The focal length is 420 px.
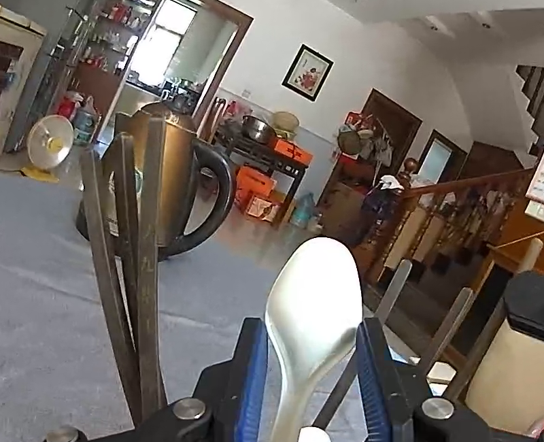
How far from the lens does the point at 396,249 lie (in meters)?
3.414

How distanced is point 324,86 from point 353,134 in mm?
744

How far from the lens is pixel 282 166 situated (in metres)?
4.449

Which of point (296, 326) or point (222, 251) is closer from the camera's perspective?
point (296, 326)

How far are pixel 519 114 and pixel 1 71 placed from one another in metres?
5.538

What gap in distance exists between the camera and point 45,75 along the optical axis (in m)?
2.534

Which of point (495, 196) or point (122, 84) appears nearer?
point (495, 196)

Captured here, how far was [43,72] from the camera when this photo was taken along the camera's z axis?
246.2 centimetres

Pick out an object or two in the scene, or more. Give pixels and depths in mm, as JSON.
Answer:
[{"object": "white plastic spoon", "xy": [309, 335], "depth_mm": 122}]

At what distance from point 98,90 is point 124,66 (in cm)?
39.9

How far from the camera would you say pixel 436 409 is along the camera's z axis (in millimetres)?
72

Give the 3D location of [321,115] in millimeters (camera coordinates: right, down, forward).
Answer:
(615, -1318, 5096)

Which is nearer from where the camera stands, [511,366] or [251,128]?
[511,366]

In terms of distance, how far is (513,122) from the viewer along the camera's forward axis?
4879 mm

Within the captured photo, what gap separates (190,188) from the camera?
0.597m

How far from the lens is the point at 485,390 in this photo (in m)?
1.778

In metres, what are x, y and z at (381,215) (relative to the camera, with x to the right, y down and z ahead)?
(0.919, -0.049, 3.443)

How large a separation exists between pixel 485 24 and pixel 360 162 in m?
2.471
